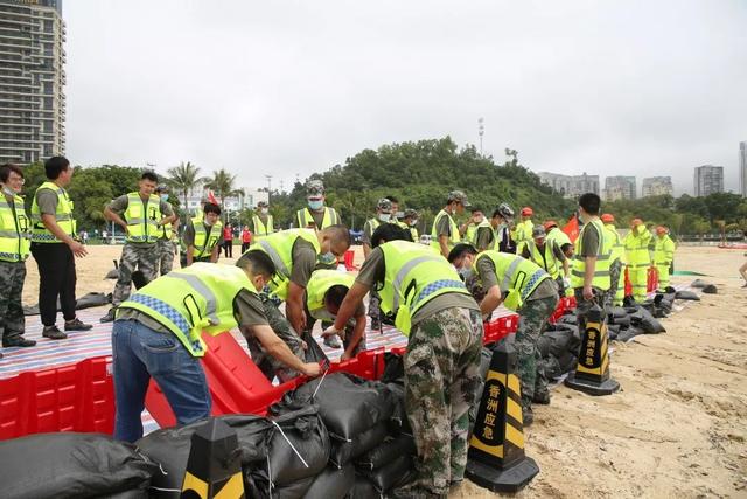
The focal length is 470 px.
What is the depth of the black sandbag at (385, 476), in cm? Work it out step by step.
Edges: (363, 478), (412, 457)
Actual span ≈ 27.5 cm
Span in the image = √((412 - 363)² + (478 - 457)²) = 53 px
Depth = focal length × actual span / span in the image = 470 × 27.5 / 53 = 243.9 cm
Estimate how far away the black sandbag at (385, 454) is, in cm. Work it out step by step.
Edges: (357, 463), (413, 441)
Actual span ≈ 30.6 cm
Span in the image = √((413 - 357)² + (463 - 441)²) = 60 px
Depth = focal length × actual span / span in the image = 470 × 30.6 / 60 = 239.7 cm
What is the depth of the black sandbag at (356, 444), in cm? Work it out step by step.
Edges: (330, 446), (388, 433)
Actual span ≈ 27.1 cm
Span in the image = √((388 - 330)² + (446 - 433)²) = 59 px
Depth = focal length × actual span / span in the image = 470 × 27.1 / 59 = 215.9 cm
